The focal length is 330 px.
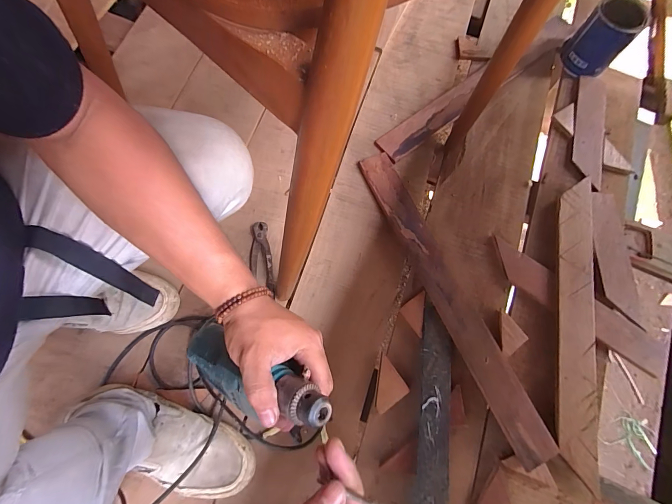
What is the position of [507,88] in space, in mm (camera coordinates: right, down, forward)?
(397, -379, 774)

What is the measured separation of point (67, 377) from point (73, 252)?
362mm

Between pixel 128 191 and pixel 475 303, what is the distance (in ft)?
1.851

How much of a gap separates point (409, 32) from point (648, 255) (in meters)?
0.718

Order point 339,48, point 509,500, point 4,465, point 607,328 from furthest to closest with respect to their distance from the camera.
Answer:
point 607,328 > point 509,500 > point 4,465 > point 339,48

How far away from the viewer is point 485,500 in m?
0.528

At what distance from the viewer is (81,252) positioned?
1.130 feet

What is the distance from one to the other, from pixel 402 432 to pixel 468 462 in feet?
0.377

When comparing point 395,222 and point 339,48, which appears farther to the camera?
point 395,222

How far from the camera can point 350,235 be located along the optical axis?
0.665 meters

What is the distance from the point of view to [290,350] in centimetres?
29.5

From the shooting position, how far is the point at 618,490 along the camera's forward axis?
54.9cm

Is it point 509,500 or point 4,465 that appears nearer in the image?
point 4,465

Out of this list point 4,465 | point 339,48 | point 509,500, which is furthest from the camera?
point 509,500

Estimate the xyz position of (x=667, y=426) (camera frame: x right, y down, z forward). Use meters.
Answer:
(0.641, 0.338, 0.648)

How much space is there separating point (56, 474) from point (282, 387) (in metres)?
0.178

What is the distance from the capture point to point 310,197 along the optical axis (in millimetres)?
337

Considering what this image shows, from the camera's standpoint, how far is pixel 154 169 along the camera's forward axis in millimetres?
298

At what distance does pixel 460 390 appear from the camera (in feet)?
1.863

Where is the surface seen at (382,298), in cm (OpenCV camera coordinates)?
(8.8, 8.8, 62.9)

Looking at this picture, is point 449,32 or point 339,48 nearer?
point 339,48

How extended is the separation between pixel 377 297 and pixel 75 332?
0.540 m

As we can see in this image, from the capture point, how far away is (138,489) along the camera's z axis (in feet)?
1.699
